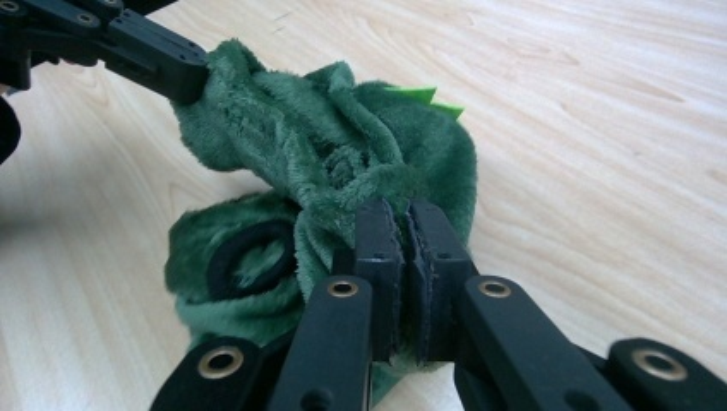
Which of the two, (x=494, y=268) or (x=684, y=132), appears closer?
(x=494, y=268)

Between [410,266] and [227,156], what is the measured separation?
0.123 metres

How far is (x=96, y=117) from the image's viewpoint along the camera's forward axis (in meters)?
0.323

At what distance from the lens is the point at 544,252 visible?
194mm

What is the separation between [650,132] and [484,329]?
0.806 feet

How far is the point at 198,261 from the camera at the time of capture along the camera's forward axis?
0.171m

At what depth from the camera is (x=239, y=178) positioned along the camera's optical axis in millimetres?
255

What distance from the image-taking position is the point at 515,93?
0.892 feet

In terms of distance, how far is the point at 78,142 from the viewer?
305 millimetres

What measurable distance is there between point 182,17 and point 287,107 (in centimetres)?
35.1

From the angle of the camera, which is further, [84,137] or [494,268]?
[84,137]

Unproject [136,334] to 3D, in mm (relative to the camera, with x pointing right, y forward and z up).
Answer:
(-120, 196, -69)

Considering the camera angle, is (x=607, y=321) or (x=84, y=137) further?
(x=84, y=137)

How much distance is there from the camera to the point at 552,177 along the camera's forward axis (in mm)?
222

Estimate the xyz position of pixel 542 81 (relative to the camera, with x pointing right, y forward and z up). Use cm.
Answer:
(13.4, 27.6, 9.2)

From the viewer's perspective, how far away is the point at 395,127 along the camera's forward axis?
0.498 feet

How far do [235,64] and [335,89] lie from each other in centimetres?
4.7

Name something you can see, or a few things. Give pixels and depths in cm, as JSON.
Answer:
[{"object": "cloth", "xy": [300, 144], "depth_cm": 14.5}]
